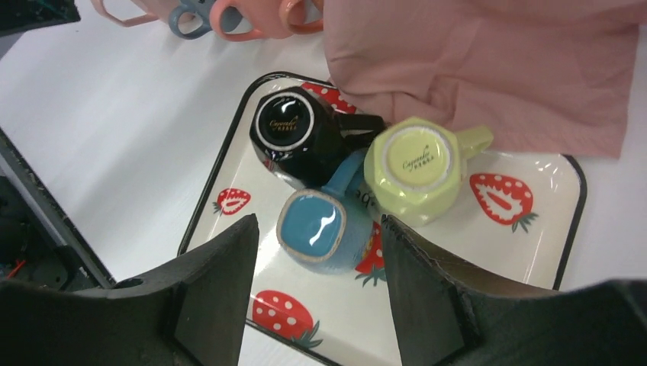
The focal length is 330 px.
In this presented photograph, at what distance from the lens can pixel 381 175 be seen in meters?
0.23

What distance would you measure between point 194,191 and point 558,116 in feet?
1.26

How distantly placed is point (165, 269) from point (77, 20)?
0.764 feet

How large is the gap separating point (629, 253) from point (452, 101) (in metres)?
0.20

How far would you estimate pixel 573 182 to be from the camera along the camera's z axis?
0.962 feet

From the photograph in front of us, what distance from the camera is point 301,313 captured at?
0.33 meters

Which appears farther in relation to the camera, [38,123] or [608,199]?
[38,123]

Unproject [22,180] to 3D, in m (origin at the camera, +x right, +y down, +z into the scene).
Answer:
(-0.411, -0.005, 0.449)

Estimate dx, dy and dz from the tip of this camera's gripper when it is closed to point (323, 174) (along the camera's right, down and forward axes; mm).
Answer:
(3, -25, 126)

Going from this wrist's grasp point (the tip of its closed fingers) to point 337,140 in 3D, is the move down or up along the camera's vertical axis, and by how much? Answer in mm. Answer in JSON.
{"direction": "up", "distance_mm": 52}

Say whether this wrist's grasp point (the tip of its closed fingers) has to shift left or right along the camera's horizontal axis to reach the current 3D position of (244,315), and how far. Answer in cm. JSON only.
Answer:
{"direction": "left", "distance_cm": 2.7}

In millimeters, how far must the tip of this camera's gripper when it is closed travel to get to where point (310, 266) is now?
112

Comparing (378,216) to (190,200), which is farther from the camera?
(190,200)

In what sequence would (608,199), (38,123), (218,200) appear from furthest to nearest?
(38,123) > (218,200) > (608,199)

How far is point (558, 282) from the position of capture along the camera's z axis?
281mm

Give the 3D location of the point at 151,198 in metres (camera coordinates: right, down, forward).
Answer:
(-0.207, 0.018, 0.398)

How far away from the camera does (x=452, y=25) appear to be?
11.33 inches

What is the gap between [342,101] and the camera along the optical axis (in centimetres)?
35.9

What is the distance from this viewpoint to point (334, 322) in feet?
1.07

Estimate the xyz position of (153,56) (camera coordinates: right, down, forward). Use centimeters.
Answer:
(-22.5, -17.0, 43.8)

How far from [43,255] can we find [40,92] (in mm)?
236

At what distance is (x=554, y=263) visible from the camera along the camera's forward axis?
0.29 metres

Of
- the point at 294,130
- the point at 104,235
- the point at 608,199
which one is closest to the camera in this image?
the point at 294,130

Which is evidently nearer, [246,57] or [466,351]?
[466,351]

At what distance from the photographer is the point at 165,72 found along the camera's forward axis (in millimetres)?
429

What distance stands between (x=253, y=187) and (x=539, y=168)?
288mm
